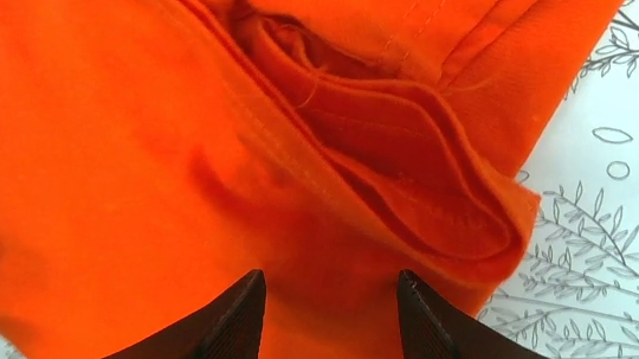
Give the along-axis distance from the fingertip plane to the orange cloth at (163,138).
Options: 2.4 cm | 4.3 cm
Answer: 4.3 cm
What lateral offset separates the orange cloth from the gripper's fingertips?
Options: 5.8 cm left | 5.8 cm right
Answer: 5.8 cm left
